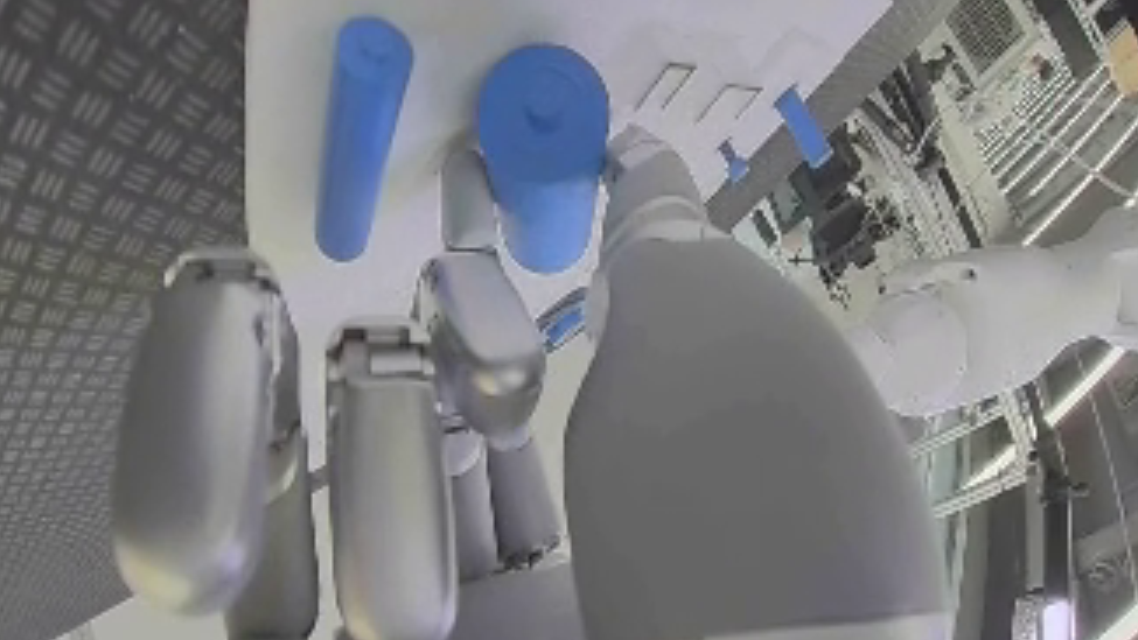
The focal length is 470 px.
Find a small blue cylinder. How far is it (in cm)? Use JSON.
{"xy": [372, 57], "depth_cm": 7.9}
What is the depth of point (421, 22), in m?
0.093
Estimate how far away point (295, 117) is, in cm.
9.2
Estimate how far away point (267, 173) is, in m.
0.099
